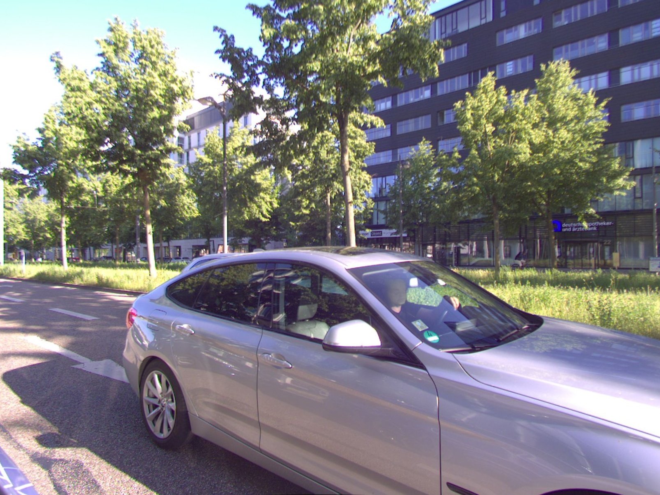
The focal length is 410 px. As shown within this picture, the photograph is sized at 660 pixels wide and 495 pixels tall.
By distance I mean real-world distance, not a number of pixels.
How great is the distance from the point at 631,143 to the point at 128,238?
209 feet

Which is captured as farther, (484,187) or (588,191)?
(588,191)

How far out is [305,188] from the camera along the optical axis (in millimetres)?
25056

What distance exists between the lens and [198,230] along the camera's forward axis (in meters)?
53.8

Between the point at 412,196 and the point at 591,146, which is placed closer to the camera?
the point at 591,146

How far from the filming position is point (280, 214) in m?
45.0

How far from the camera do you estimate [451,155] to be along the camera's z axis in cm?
1889

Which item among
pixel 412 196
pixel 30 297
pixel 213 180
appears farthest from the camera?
pixel 412 196

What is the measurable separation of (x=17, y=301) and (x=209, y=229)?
37.9 m

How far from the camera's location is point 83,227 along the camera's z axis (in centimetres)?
4894

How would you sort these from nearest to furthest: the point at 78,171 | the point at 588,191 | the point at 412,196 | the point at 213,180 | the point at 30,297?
the point at 30,297
the point at 78,171
the point at 588,191
the point at 213,180
the point at 412,196

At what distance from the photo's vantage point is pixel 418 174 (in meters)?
32.9

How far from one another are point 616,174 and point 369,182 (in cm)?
1624

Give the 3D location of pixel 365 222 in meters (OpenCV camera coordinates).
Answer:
(3.30, -2.23, 38.76)

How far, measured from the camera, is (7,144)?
67.7ft

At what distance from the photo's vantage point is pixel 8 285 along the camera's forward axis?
70.1 feet

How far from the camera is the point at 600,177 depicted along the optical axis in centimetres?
2679

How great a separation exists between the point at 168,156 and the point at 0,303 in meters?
7.34

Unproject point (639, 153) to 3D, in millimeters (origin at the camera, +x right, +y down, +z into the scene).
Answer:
(26408, -7787, 36063)

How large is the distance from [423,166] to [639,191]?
18.9m

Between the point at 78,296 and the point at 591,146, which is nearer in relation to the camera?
the point at 78,296

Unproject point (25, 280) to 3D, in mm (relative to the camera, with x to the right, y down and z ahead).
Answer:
(-17464, 1860, 23024)

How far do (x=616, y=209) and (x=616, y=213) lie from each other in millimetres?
487
